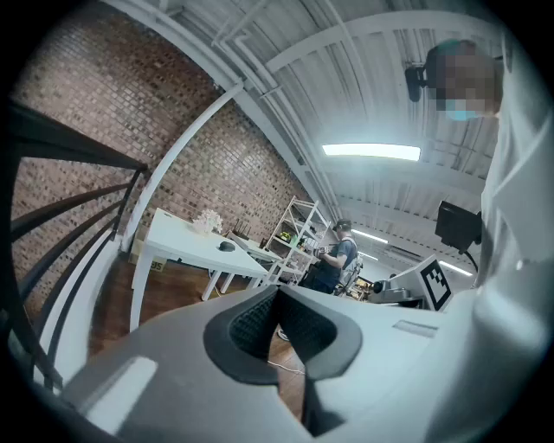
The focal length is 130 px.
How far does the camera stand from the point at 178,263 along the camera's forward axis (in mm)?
1523

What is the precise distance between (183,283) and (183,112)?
198.1 cm

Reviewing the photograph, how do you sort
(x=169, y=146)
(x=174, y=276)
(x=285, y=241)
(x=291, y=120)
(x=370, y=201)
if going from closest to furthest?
(x=169, y=146) < (x=174, y=276) < (x=291, y=120) < (x=285, y=241) < (x=370, y=201)

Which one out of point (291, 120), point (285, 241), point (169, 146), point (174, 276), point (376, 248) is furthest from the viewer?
point (376, 248)

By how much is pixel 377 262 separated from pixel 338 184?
12.044 ft

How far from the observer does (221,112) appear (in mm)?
1336

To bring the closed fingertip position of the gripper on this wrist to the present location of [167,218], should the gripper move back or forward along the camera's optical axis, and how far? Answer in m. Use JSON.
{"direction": "forward", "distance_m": 0.611}

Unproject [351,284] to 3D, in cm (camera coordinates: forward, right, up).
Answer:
(126.6, 84.3, -72.9)

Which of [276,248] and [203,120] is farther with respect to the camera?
[276,248]

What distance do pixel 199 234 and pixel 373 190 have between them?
3306mm

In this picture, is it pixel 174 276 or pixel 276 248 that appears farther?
pixel 276 248

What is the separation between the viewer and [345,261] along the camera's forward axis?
52.42 inches

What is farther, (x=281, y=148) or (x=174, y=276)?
(x=281, y=148)

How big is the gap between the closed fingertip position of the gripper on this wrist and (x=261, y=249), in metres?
1.83

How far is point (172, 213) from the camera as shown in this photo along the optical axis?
133.6 cm

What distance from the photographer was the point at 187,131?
1.07m

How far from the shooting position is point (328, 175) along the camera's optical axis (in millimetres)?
2966

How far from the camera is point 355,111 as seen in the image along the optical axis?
4.157 ft

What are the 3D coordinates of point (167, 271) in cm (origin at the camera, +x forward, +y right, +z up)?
(122.8, -130.2, -61.6)

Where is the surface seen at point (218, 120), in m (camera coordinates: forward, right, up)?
(1.355, -0.746, 1.271)

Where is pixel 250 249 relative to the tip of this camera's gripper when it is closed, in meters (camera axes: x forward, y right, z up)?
(1.483, -0.337, -0.322)

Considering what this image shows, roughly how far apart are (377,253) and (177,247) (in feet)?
19.63

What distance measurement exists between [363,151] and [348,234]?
102.5 cm

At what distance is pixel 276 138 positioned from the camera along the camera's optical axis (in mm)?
2018

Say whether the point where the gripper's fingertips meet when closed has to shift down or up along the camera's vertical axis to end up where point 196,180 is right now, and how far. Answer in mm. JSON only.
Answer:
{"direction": "up", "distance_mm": 542}

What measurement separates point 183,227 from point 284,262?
177.4 centimetres

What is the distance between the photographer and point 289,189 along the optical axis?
2.63m
